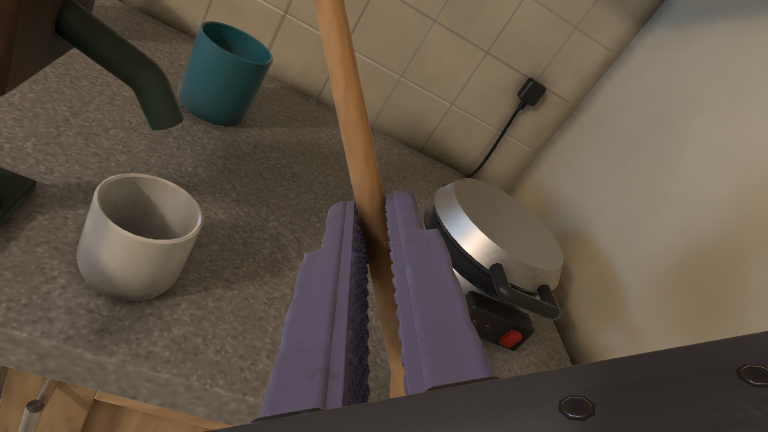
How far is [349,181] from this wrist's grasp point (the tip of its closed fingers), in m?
0.542

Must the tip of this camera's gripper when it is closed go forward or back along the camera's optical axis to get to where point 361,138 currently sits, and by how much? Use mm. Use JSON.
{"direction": "back", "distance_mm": 19}

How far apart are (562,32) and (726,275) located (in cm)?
48.3

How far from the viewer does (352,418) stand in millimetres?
75

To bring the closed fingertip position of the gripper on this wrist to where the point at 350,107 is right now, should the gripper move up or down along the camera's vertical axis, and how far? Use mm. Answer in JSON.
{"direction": "up", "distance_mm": 43}

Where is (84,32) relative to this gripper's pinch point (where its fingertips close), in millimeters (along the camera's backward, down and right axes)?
(-103, -115, -179)

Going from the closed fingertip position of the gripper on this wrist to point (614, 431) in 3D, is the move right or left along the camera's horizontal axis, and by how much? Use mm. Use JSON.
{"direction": "right", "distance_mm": 32}

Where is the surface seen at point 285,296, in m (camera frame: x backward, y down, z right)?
(-0.502, 0.079, -0.096)

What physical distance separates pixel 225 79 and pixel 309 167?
16.0 cm

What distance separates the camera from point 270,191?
623 millimetres

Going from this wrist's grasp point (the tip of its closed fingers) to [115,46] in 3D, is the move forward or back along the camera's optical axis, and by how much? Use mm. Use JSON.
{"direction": "forward", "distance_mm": 112}

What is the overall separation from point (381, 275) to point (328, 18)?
0.097 m

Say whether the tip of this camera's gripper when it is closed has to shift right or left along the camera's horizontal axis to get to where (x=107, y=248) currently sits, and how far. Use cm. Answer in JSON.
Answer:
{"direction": "left", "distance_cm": 19.7}

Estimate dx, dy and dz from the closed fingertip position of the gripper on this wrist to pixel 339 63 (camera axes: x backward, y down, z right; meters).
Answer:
(0.026, -0.057, -0.012)

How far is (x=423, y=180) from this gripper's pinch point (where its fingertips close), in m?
0.685

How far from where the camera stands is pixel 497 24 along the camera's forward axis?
2.785 feet

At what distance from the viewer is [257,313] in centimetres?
46.7

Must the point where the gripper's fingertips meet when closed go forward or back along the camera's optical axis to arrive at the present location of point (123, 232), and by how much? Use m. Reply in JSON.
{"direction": "forward", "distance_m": 0.155}

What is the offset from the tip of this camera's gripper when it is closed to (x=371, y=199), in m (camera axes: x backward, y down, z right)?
(0.013, -0.009, -0.001)

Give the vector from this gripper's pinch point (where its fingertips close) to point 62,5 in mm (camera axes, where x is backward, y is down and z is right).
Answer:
(-97, -128, -188)
